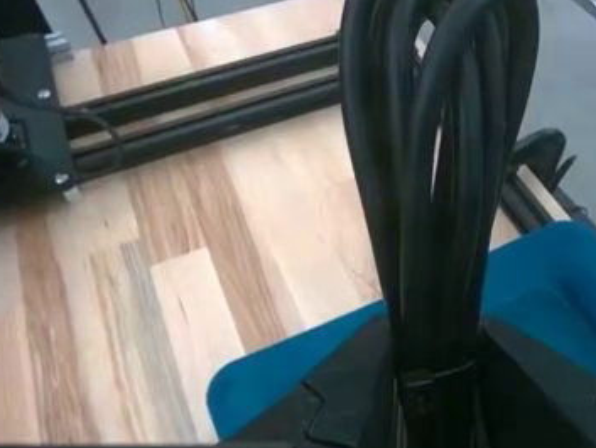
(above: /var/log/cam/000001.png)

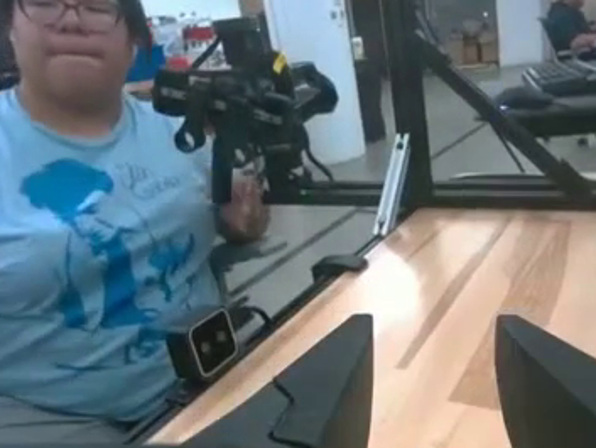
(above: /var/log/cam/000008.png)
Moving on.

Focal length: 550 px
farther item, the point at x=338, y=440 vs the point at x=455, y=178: the point at x=455, y=178
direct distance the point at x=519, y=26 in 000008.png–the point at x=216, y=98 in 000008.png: 3.756 metres
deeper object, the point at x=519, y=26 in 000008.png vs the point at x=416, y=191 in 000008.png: the point at x=519, y=26 in 000008.png
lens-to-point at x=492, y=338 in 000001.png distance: 0.089 metres
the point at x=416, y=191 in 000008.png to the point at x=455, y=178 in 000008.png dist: 0.092 metres
